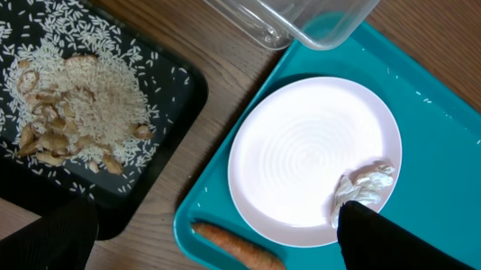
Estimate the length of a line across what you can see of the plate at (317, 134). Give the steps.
Real span ≈ 18.9 cm
Edge pixels: (240, 212), (388, 108)
Apparent span = √((388 − 240)² + (212 − 108)²) = 181 px
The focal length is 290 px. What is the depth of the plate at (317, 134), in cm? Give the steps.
Depth = focal length × real span / apparent span = 290 × 18.9 / 181 = 30.3 cm
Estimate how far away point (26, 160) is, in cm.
28.3
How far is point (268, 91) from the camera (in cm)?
29.3
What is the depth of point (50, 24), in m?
0.261
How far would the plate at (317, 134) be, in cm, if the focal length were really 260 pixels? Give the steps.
Depth = focal length × real span / apparent span = 260 × 18.9 / 181 = 27.1 cm
